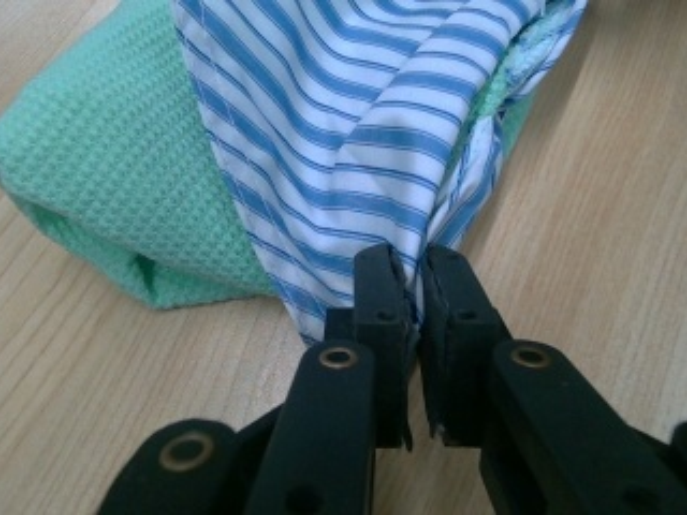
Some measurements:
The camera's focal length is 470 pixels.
How far does the camera sit from the point at (x=454, y=389)? A rough figure will do. Say it as you would aloud.
Eight centimetres.

Distance from the point at (x=162, y=172) to the point at (x=265, y=282)? A rough figure will do. Say it as you would aloud.
Four centimetres.

distance camera the point at (x=162, y=172)
A rough figure will do. Say it as you would aloud.
Eleven centimetres.

Am I right that the point at (x=265, y=282) is closer to the camera than the point at (x=353, y=91), or not? Answer yes or no.
Yes.

how far away is the point at (x=559, y=172) from the camera in this shot
A rough figure will do. Say it as you would aloud.
Thirteen centimetres.

Looking at this photo, what's the depth of the point at (x=3, y=428)? A rough figure will do. Say it as you would aloud.
Twelve centimetres.

